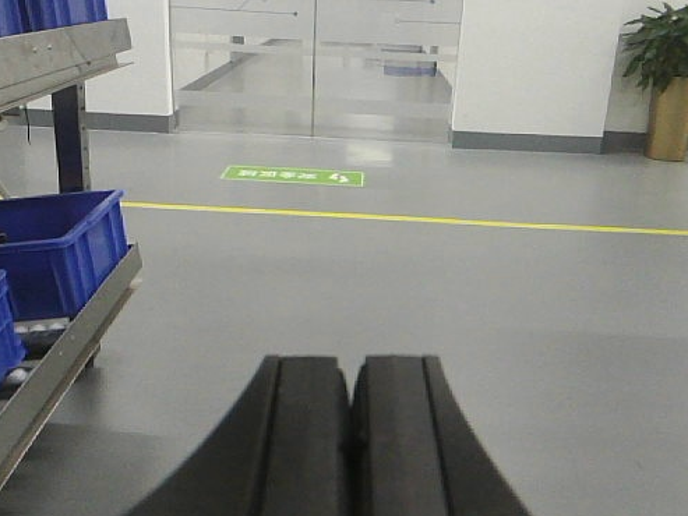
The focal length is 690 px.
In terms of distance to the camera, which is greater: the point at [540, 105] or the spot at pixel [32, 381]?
The point at [540, 105]
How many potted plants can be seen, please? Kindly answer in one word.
One
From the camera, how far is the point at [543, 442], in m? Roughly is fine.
Roughly 1.6 metres
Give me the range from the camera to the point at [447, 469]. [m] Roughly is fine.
Roughly 0.1 metres
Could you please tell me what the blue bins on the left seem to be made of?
Blue plastic
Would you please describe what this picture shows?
The picture shows a shiny grey indoor floor with a yellow line and a green floor sign, a metal rack holding blue bins on the left, glass doors in the background, a potted plant on the right, and dark gripper fingers at the bottom.
